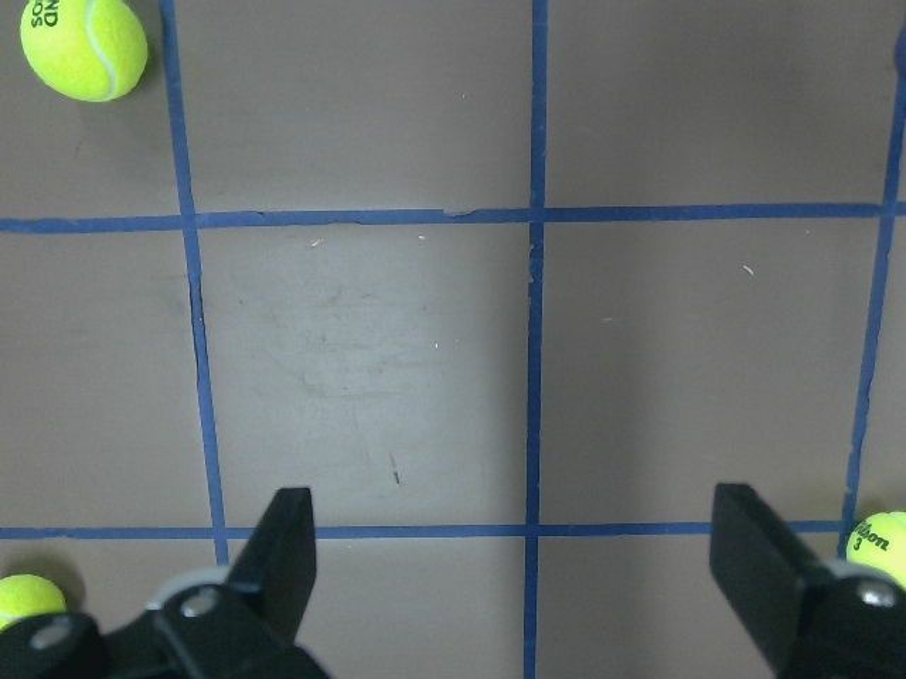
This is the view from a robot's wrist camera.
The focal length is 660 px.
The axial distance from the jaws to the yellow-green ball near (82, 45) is 0.250 meters.
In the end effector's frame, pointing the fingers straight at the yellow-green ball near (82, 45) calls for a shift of 0.236 meters to the left and 0.157 meters up.
